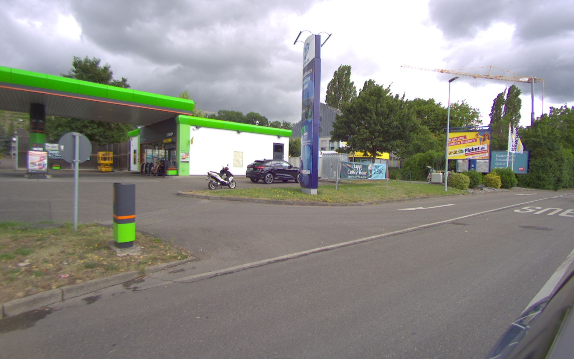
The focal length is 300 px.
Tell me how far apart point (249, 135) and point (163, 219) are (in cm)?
1740

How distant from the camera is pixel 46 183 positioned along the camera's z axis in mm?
13387

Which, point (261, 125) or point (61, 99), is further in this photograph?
point (261, 125)

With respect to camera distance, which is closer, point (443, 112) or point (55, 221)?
point (55, 221)

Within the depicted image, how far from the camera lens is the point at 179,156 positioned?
20953 mm

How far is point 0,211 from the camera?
7470 millimetres

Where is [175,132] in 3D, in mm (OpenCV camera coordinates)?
(-7787, -3016, 21452)

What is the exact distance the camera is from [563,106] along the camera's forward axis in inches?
1678

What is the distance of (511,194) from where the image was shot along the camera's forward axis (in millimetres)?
23635

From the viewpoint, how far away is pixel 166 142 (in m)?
22.9

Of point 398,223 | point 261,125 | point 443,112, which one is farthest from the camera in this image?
point 443,112

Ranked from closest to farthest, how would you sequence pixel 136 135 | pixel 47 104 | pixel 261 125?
pixel 47 104, pixel 261 125, pixel 136 135

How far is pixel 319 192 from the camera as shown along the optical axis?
14539mm

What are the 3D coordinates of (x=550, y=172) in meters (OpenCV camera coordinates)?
(31.03, -0.43, 34.48)

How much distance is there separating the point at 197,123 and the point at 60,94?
26.4 feet

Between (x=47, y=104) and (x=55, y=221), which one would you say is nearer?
(x=55, y=221)

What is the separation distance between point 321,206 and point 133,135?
26.3 m

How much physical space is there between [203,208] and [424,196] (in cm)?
1339

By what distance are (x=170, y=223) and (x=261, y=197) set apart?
5087 mm

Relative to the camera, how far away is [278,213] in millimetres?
9763

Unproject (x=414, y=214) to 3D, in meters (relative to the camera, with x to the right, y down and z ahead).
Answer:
(4.95, 1.37, 11.18)

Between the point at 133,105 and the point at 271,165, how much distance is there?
9.51 metres

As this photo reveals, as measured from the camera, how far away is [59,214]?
760 cm
